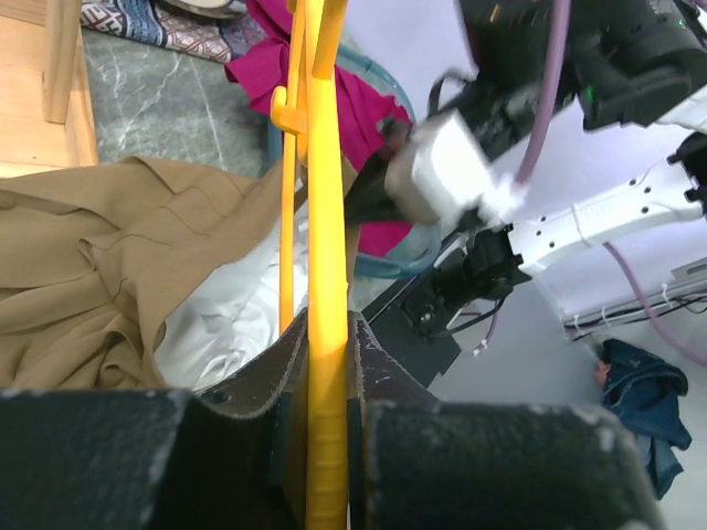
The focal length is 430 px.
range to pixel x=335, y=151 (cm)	12.8
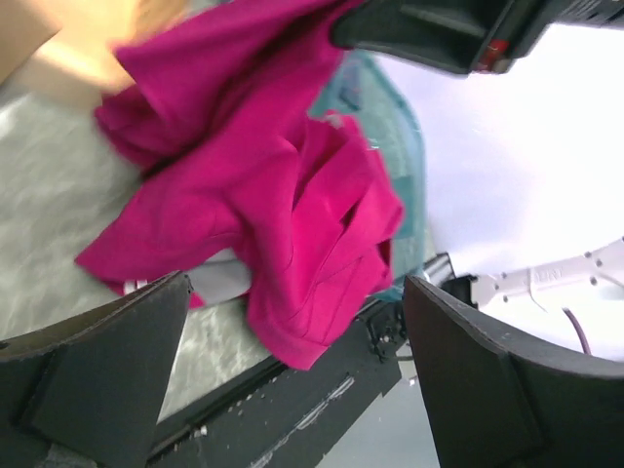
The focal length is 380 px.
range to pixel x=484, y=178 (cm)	79.7
